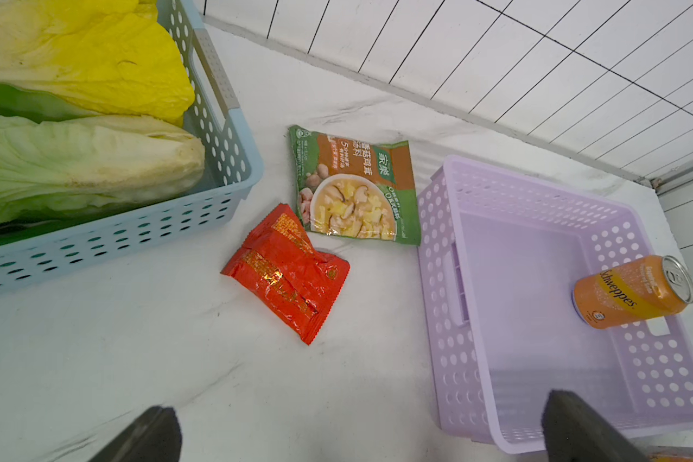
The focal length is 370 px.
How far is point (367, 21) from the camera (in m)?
0.461
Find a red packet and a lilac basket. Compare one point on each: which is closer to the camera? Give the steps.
Red packet: at (295, 276), depth ≈ 32.6 cm
Lilac basket: at (519, 235), depth ≈ 50.1 cm
Depths: 32.6 < 50.1
Answer: red packet
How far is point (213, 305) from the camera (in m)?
0.307
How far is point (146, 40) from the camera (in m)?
0.262
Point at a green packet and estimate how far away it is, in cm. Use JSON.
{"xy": [353, 178], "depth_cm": 40.8}
